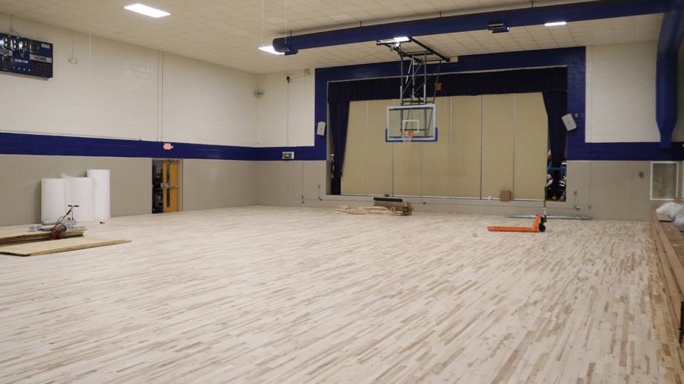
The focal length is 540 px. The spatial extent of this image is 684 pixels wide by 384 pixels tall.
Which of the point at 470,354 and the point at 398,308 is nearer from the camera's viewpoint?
the point at 470,354

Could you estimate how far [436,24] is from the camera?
10.7 m

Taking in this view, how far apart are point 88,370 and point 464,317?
2.69 meters

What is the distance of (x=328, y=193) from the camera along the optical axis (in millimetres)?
16594

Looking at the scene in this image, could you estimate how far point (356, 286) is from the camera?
209 inches

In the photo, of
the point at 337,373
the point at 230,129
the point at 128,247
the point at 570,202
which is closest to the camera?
the point at 337,373

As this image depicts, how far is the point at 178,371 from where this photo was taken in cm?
306

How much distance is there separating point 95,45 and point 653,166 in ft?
43.5

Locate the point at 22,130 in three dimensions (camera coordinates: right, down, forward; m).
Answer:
(-6.50, -1.25, 10.91)

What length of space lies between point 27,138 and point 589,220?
12.6 meters

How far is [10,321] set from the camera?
4.09 m

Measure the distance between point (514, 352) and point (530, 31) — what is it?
10.1m

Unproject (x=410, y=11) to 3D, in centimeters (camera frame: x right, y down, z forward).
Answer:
(137, -359, 1066)

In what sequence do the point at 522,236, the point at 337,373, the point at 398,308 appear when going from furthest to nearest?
the point at 522,236 → the point at 398,308 → the point at 337,373

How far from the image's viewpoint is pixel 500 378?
9.77ft

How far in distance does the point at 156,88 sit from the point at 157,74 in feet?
1.22

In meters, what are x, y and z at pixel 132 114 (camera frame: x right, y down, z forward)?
(-5.16, -1.90, 13.20)

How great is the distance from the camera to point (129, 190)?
13266 mm

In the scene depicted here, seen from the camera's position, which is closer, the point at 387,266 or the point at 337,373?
the point at 337,373

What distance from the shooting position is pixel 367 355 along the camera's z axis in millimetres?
3350

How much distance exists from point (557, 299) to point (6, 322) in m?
4.55

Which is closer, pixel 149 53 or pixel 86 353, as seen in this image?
pixel 86 353

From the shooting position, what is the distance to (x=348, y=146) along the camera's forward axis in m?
16.6
